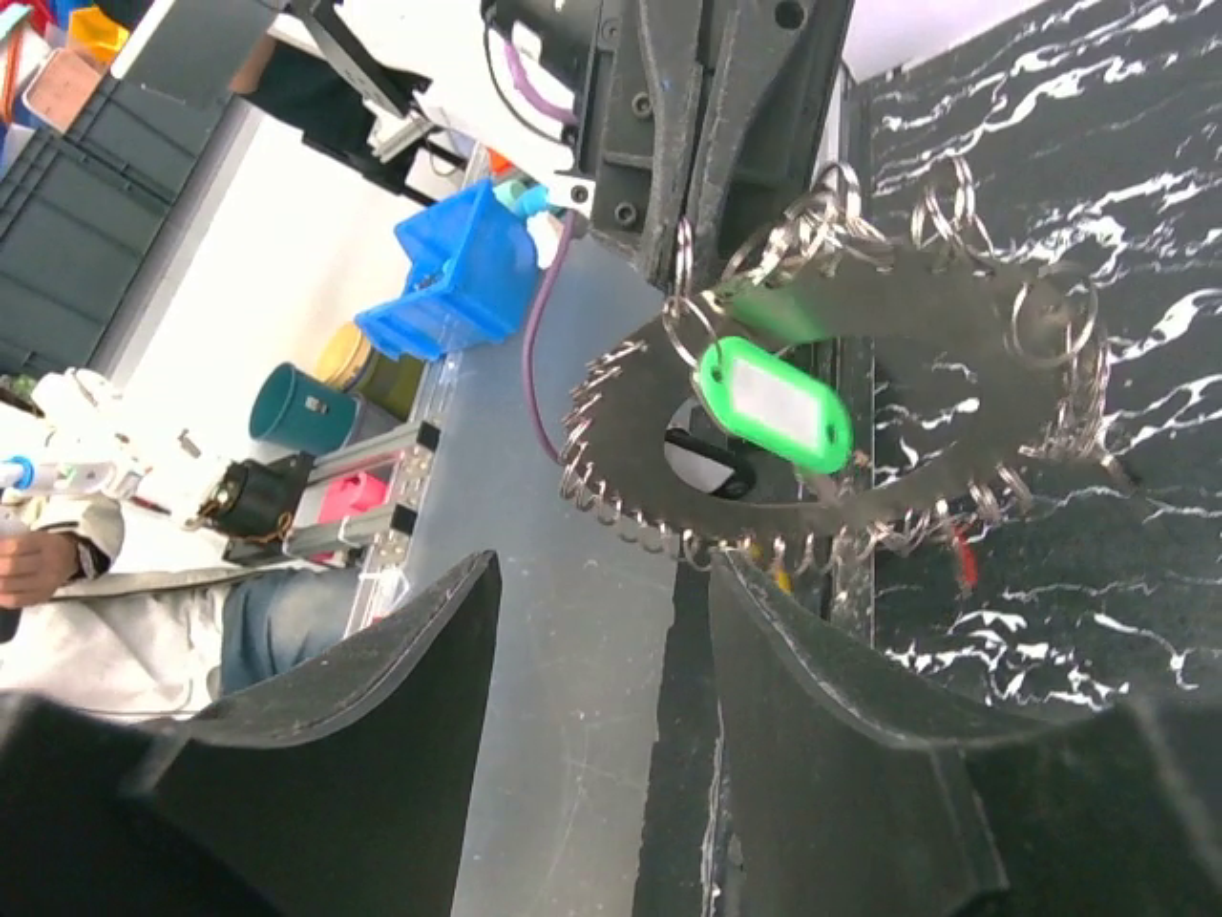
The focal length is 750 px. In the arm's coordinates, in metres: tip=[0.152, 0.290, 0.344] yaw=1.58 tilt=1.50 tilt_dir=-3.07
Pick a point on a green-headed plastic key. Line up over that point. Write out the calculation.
Green-headed plastic key: at (766, 402)
Going straight down, the gripper lands at: (1032, 814)
Gap right in the picture ≈ 0.038 m (measured parallel to the ground, though from here the point appears left of the landing spot)
Gap up in the picture ≈ 0.024 m
Picture right, in the arm's axes = (cos(yaw), sin(yaw)) = (cos(1.58), sin(1.58)) = (-0.009, 1.000)
Picture up, in the arm's axes = (-sin(yaw), cos(yaw)) = (-1.000, -0.009)
Move = gap right × picture right + gap up × picture up = 0.038 × (-0.009, 1.000) + 0.024 × (-1.000, -0.009) = (-0.024, 0.038) m
New position = tip + move = (0.152, 0.290) + (-0.024, 0.038) = (0.128, 0.328) m
Distance to move = √((-0.024)² + 0.038²) = 0.045 m
Already lined up (within 0.02 m)? 0.045 ≥ 0.02, so no
